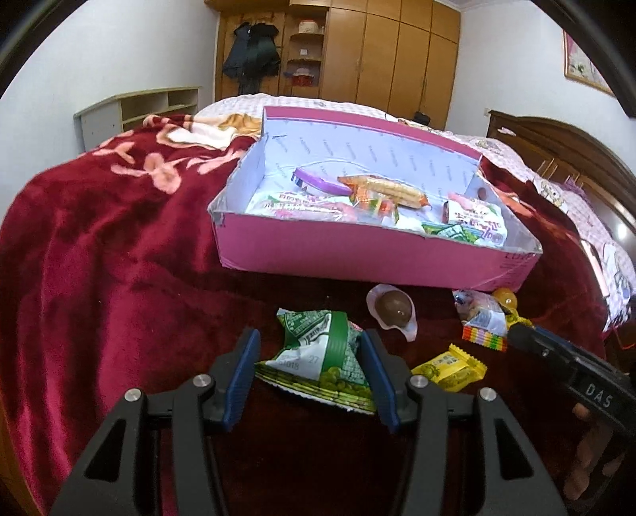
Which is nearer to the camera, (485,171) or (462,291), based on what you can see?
(462,291)

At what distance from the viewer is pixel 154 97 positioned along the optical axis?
1.070 meters

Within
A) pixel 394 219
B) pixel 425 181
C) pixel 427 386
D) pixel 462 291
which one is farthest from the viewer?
pixel 425 181

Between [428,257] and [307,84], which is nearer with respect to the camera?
[428,257]

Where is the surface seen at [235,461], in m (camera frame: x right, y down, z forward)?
(-0.033, 0.087, 0.082)

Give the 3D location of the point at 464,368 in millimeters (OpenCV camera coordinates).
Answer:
(82, 51, 100)

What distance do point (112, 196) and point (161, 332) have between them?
0.640 feet

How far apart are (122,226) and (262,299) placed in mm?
160

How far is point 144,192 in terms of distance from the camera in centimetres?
23.1

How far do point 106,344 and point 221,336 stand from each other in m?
0.083

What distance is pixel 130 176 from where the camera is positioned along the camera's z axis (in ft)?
0.812

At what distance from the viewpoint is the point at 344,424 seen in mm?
99

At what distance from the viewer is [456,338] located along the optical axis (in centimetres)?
13.9

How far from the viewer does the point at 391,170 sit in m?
0.266

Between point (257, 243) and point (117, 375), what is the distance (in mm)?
121

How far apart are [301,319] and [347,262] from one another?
0.056 meters

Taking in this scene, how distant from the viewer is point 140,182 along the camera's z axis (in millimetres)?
244

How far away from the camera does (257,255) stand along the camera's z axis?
15.4 centimetres

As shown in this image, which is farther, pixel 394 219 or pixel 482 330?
pixel 394 219

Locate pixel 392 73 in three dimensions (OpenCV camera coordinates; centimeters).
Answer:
(96.6, -224.6, 195.6)

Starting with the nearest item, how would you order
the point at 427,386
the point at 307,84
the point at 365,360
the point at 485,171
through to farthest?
1. the point at 427,386
2. the point at 365,360
3. the point at 485,171
4. the point at 307,84

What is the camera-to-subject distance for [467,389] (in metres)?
0.110

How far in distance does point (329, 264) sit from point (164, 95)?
1.828 m
